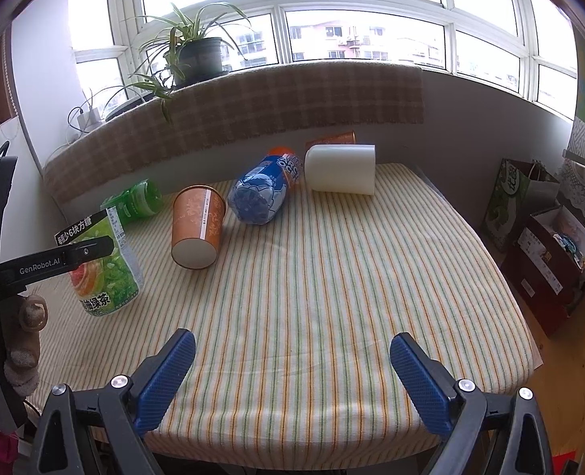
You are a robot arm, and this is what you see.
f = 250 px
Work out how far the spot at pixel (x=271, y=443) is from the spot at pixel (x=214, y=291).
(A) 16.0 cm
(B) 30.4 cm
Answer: A
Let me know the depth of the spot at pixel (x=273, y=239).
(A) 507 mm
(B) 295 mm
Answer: B
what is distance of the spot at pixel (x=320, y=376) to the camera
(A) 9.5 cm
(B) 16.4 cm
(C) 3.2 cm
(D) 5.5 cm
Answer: B
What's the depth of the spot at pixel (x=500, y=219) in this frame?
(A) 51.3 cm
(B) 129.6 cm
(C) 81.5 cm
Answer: A
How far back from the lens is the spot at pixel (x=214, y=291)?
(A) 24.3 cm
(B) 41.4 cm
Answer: A
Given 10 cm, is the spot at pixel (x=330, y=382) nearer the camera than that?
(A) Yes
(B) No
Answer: B
